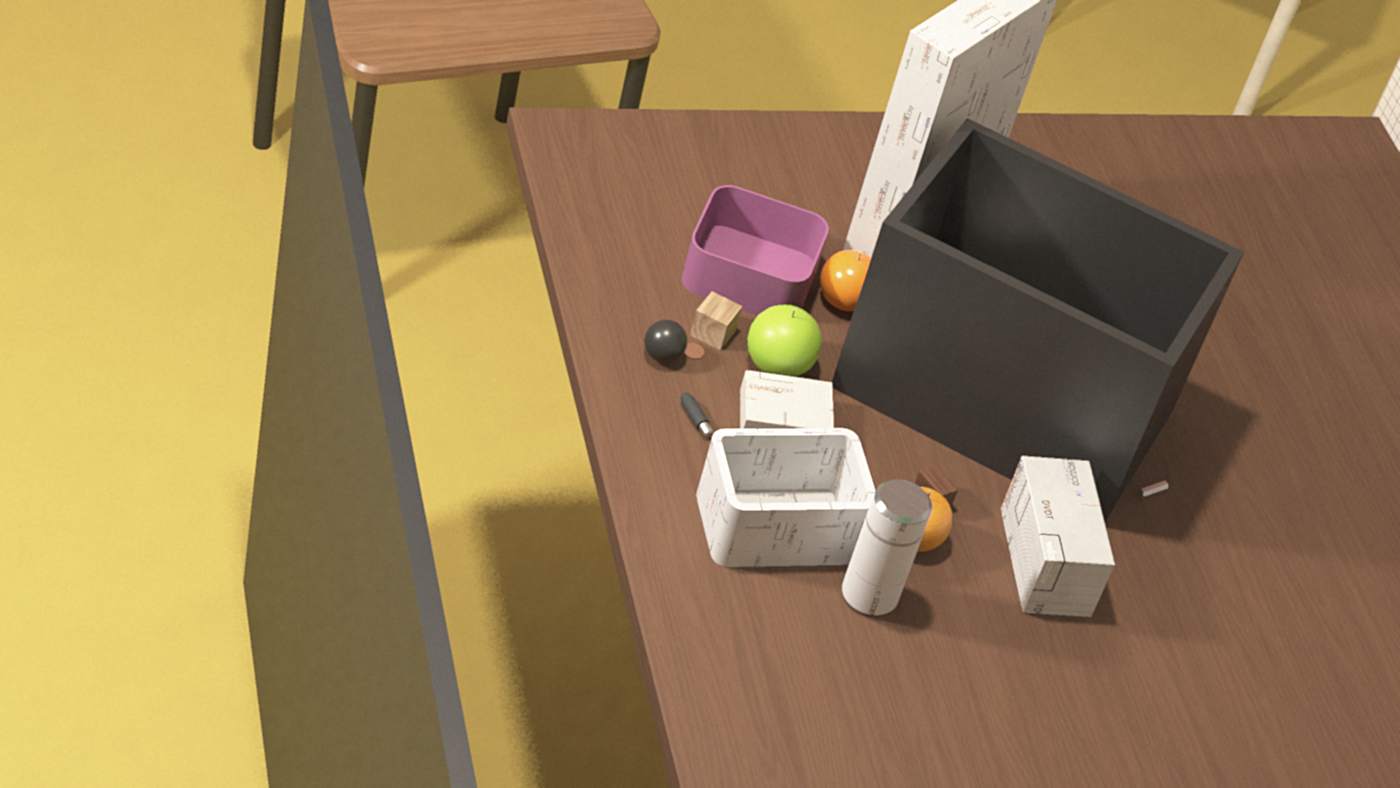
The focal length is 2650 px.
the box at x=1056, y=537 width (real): 9 cm
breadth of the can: 5 cm
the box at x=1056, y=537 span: 15 cm
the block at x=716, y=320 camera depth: 261 cm
